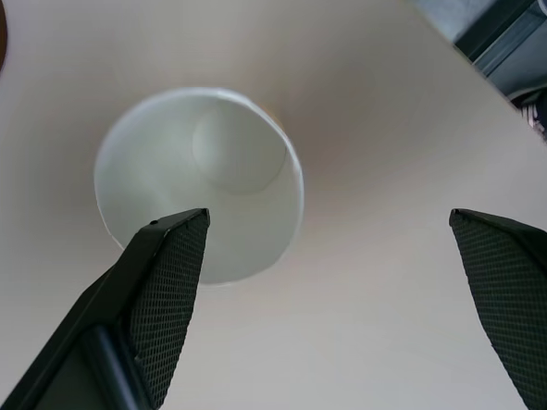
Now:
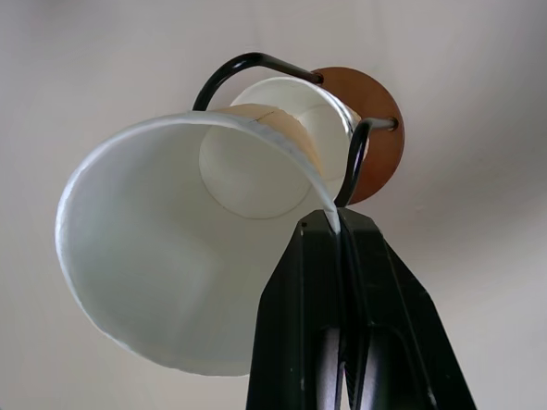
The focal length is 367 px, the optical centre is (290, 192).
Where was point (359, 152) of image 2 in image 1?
moved
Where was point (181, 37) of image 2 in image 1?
out of view
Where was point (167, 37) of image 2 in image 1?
out of view
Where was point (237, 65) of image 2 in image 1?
moved
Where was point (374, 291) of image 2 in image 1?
on the gripper
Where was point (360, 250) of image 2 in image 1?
on the gripper
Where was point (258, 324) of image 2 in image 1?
on the gripper
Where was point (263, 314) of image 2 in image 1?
on the gripper
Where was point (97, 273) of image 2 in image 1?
moved
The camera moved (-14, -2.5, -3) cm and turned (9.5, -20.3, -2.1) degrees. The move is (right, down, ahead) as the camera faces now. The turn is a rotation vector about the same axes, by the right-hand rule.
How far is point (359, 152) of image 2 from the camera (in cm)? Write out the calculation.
Match in image 1: it moved, so can't triangulate
Depth ≈ 15.0 cm
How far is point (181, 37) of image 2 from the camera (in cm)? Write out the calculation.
Match in image 1: out of view, so can't triangulate
Depth ≈ 31.1 cm
